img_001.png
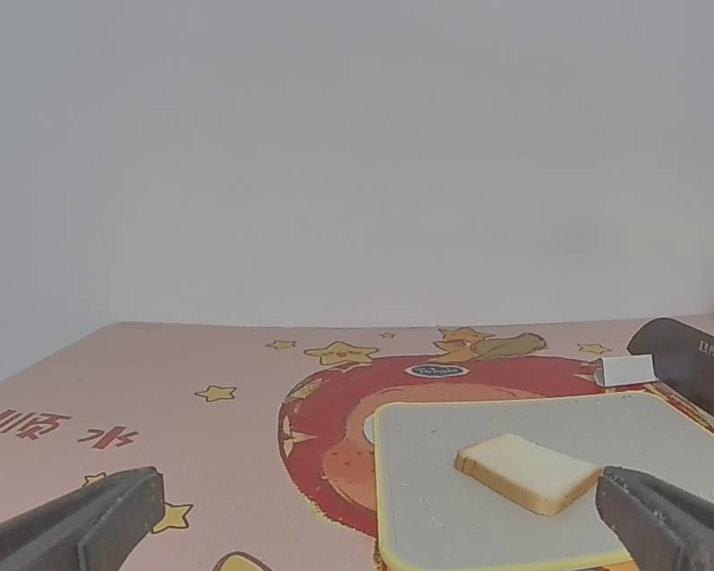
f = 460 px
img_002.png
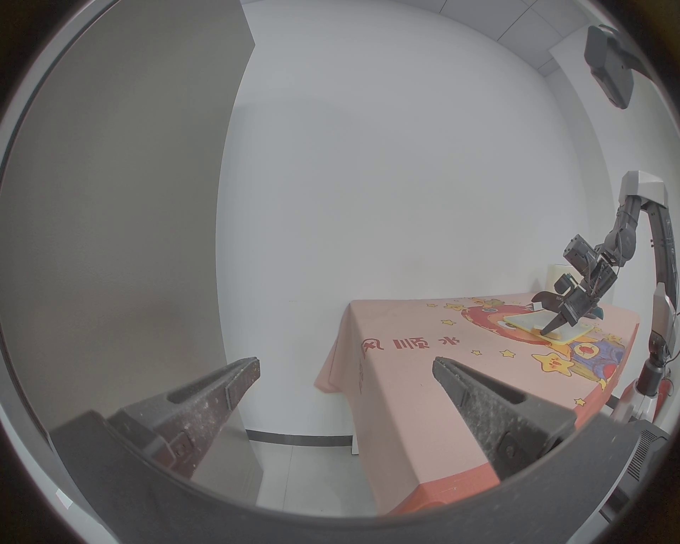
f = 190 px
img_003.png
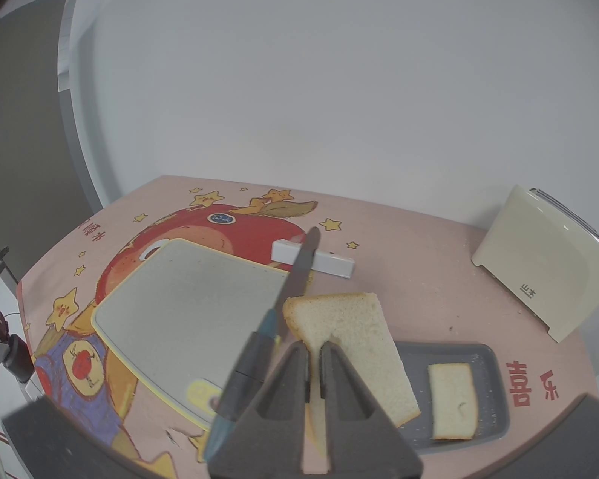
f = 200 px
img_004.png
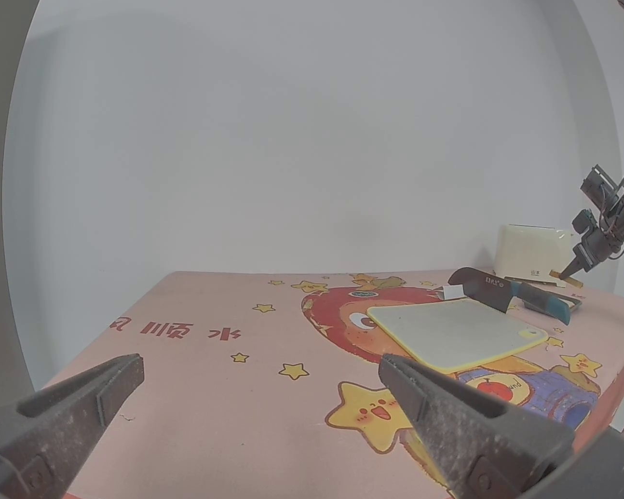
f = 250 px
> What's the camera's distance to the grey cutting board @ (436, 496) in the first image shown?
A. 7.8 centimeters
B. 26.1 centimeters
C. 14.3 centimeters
B. 26.1 centimeters
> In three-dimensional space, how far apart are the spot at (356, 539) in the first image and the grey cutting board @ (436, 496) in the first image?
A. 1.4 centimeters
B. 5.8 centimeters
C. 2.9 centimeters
B. 5.8 centimeters
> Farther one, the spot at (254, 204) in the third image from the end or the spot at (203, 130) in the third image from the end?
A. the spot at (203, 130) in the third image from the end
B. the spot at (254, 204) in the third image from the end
B. the spot at (254, 204) in the third image from the end
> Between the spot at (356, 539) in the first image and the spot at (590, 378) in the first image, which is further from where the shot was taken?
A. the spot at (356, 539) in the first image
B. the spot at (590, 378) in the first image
B. the spot at (590, 378) in the first image
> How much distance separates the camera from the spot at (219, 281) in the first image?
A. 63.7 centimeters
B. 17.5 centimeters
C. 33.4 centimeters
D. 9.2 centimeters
A. 63.7 centimeters
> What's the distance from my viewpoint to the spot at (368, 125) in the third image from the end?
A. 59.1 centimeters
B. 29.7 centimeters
A. 59.1 centimeters
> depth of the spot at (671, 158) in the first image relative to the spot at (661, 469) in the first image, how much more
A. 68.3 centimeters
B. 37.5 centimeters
B. 37.5 centimeters
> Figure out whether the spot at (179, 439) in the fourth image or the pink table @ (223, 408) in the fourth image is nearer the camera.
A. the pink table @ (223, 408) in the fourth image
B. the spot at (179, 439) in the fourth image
B. the spot at (179, 439) in the fourth image
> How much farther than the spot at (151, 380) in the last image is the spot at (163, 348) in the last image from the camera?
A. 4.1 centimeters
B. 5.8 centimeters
B. 5.8 centimeters
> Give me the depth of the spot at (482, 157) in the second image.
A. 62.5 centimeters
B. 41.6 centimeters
A. 62.5 centimeters
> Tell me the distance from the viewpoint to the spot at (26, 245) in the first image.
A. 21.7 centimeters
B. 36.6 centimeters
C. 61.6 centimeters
C. 61.6 centimeters
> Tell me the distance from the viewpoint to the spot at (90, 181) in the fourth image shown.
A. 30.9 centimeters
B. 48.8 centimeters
B. 48.8 centimeters
